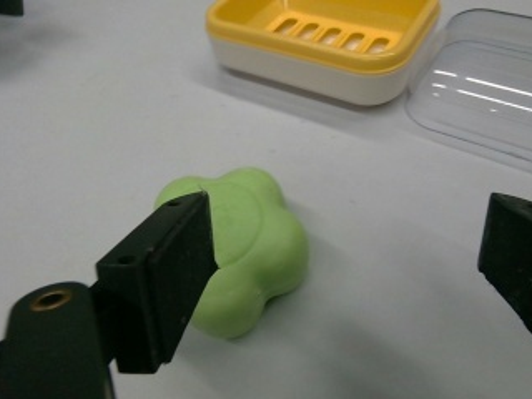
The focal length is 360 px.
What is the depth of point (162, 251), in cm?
6.7
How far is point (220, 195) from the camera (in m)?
0.133
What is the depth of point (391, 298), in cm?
14.3
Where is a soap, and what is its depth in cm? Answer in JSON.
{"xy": [240, 245], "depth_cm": 12.2}
